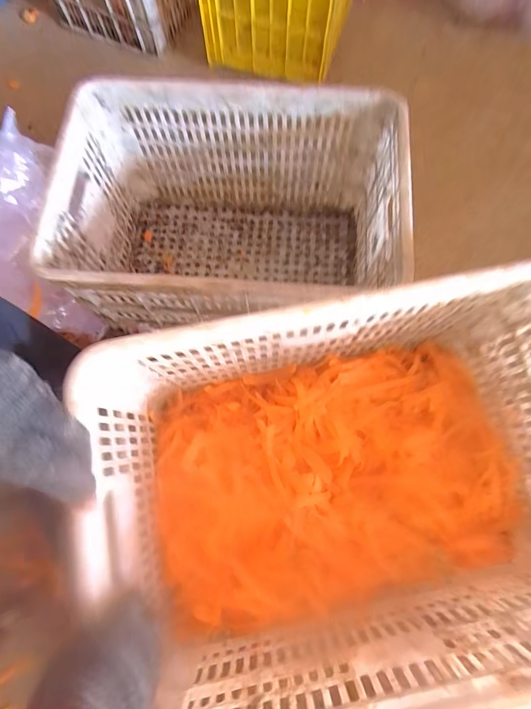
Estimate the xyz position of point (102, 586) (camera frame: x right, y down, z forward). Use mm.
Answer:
(-164, 233, 372)

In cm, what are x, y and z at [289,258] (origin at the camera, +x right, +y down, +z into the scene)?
(5.2, -21.0, 79.5)

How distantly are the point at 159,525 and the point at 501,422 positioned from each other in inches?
22.66

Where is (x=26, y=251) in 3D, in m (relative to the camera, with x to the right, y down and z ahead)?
(-0.334, -0.144, 0.511)

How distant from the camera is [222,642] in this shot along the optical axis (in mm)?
525

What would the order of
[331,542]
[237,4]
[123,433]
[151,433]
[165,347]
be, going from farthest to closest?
[237,4]
[151,433]
[331,542]
[123,433]
[165,347]

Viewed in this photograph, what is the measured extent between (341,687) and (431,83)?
1151 millimetres

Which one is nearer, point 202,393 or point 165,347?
point 165,347

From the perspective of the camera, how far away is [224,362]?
553 millimetres

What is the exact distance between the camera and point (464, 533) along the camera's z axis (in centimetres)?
56.6

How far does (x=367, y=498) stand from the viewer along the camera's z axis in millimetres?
585

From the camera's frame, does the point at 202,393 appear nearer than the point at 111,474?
No

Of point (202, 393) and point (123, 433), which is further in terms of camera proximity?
point (202, 393)

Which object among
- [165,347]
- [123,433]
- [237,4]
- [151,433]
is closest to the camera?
[165,347]

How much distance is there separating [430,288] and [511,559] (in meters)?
0.46

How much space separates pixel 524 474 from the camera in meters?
0.57

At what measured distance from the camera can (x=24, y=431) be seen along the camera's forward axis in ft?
0.68

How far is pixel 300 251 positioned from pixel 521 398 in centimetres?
49.3

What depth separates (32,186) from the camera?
1.750 ft

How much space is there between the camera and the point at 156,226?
2.675 feet

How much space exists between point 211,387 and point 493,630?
51.4cm

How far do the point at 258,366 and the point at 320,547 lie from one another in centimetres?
29.4

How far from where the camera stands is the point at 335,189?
778 mm
